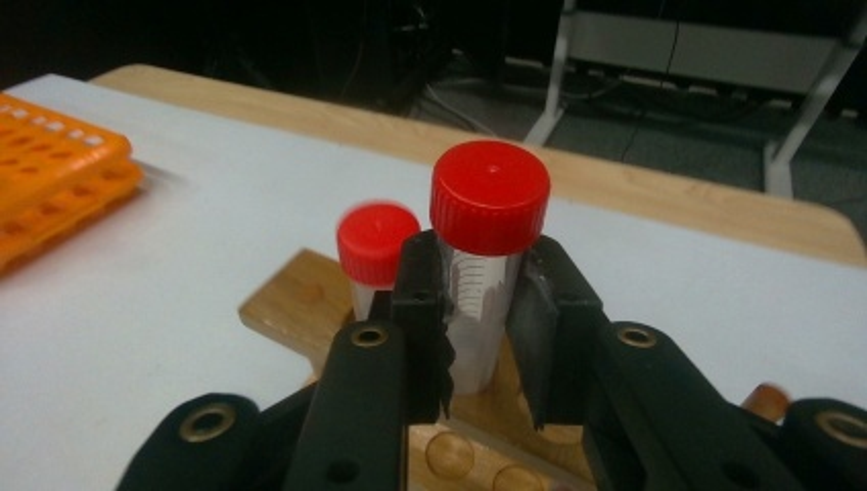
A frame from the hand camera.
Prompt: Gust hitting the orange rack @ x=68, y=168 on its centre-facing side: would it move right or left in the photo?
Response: Left

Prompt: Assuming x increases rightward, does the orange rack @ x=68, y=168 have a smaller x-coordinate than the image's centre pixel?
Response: Yes

